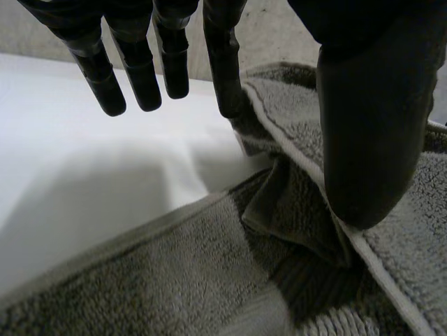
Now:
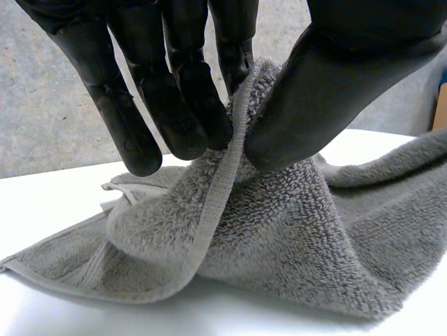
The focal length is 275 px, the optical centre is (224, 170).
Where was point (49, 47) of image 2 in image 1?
out of view
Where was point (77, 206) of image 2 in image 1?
[69, 91]
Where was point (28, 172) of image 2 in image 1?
[51, 57]
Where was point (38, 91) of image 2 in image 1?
out of view
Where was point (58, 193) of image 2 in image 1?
[63, 78]
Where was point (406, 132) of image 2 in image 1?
out of view
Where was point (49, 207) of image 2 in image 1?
[45, 84]
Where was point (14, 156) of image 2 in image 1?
[40, 37]
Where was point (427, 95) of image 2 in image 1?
out of view
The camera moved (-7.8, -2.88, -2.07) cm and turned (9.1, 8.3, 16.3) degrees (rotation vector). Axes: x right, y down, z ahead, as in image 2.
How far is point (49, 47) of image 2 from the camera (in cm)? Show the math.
Match in image 1: out of view, so can't triangulate
Depth ≈ 48.6 cm
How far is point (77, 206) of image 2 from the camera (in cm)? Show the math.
Match in image 1: (69, 91)
Lens distortion: small
Corrected for the turn = (69, 91) rotated by (-9.1, -8.3, -16.3) degrees = (4, 186)
Shift in x = 4 - 77 = -73 px
Pixels from centre = 4 - 224 = -220 px
Depth = (focal length × move right - pixels from centre × move ahead) / shift = (275 × (-7.8) - (-220) × (-2.07)) / (-73) = (-2145 - 455.4) / (-73) = -2600.4 / (-73) = 35.6 cm
